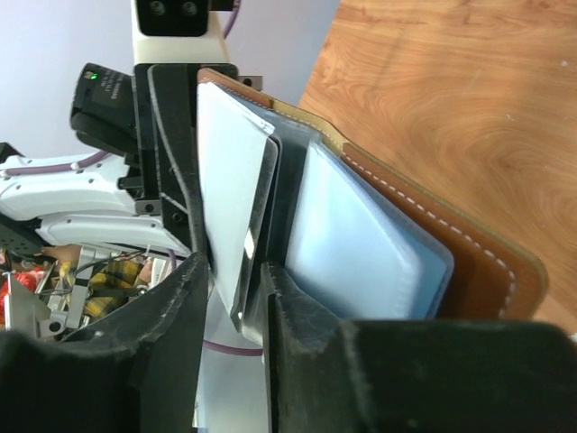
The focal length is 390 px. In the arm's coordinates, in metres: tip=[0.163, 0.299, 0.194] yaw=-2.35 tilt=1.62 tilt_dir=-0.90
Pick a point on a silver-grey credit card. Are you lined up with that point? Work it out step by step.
Silver-grey credit card: pixel (230, 189)
Spot straight below the gripper: (561, 347)
Gap right in the image ≈ 0.014 m, after correcting for the viewing angle (in raw pixels, the point is left of the landing spot)
Gap up in the image ≈ 0.025 m
Image right, in the arm's axes = (cos(yaw), sin(yaw)) = (cos(-2.35), sin(-2.35)) = (-0.703, -0.711)
Image up, in the arm's axes = (-sin(yaw), cos(yaw)) = (0.711, -0.703)
Move = gap right * image right + gap up * image up = 0.014 * (-0.703, -0.711) + 0.025 * (0.711, -0.703) = (0.008, -0.028) m
Target = tip + move = (0.163, 0.299) + (0.008, -0.028) = (0.171, 0.271) m
Length of the move = sqrt(0.008^2 + (-0.028)^2) = 0.029 m
Lined up (within 0.02 m)? 0.029 >= 0.02, so no
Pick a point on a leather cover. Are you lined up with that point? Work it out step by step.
Leather cover: pixel (492, 262)
Spot straight below the gripper: (561, 347)
Gap right in the image ≈ 0.072 m, after correcting for the viewing angle (in raw pixels, the point is left of the landing spot)
Gap up in the image ≈ -0.047 m, after correcting for the viewing angle (in raw pixels, the point is above the landing spot)
Image right, in the arm's axes = (cos(yaw), sin(yaw)) = (cos(-2.35), sin(-2.35)) = (-0.703, -0.711)
Image up, in the arm's axes = (-sin(yaw), cos(yaw)) = (0.711, -0.703)
Move = gap right * image right + gap up * image up = 0.072 * (-0.703, -0.711) + (-0.047) * (0.711, -0.703) = (-0.084, -0.018) m
Target = tip + move = (0.163, 0.299) + (-0.084, -0.018) = (0.079, 0.281) m
Length of the move = sqrt((-0.084)^2 + (-0.018)^2) = 0.086 m
Lined up (within 0.02 m)? 0.086 >= 0.02, so no
